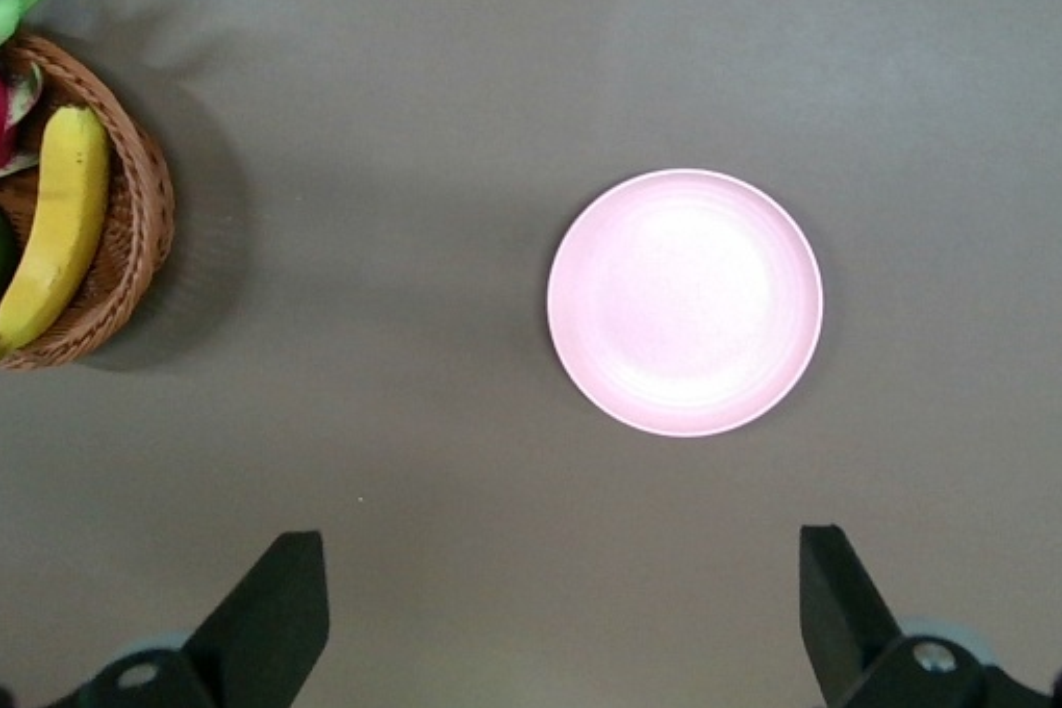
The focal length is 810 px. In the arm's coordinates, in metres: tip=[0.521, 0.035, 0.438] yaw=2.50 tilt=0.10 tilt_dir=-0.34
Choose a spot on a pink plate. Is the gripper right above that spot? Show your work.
Pink plate: pixel (684, 288)
Going straight down, the gripper lands at: (655, 246)
Gap right in the picture ≈ 0.021 m
Gap up in the picture ≈ -0.032 m
Picture right, in the arm's axes = (cos(yaw), sin(yaw)) = (cos(2.50), sin(2.50)) = (-0.801, 0.598)
Picture up, in the arm's axes = (-sin(yaw), cos(yaw)) = (-0.598, -0.801)
Move = gap right · picture right + gap up · picture up = 0.021 · (-0.801, 0.598) + (-0.032) · (-0.598, -0.801) = (0.002, 0.038) m
Target = tip + move = (0.521, 0.035) + (0.002, 0.038) = (0.523, 0.073) m
Distance to move = √(0.002² + 0.038²) = 0.038 m
Lined up (within 0.02 m)? 0.038 ≥ 0.02, so no
